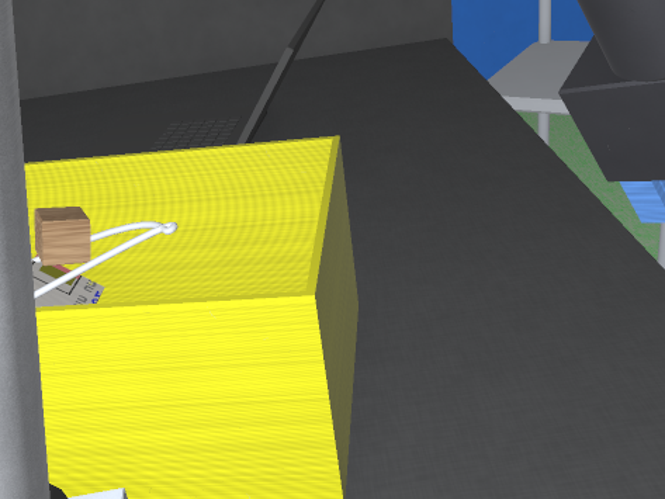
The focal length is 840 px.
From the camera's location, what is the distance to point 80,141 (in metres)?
1.312

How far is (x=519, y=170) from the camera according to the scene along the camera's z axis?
1024 mm

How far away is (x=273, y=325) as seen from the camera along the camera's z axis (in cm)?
49.8

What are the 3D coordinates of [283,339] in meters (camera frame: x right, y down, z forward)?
(-0.030, 0.054, 0.503)

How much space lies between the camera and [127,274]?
788 millimetres

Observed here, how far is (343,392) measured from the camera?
609 millimetres

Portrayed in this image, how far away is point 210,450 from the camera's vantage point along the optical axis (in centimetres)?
54.9

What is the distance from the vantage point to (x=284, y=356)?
0.508 meters

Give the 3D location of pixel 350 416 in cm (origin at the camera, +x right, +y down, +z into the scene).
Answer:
(1.4, 13.0, 64.9)

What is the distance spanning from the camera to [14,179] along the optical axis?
0.974 ft

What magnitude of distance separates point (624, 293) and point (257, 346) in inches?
15.80

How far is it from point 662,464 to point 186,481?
12.72 inches
